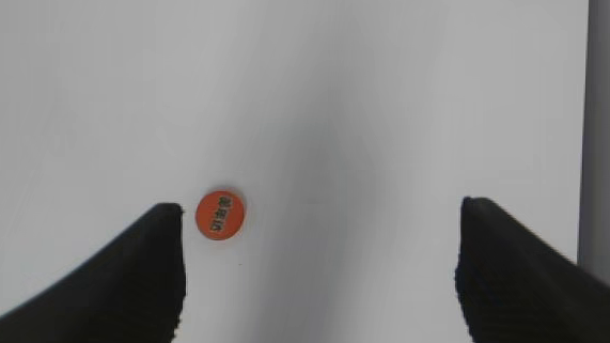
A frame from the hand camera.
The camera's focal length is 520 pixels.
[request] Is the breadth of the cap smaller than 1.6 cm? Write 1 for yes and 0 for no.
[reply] 0
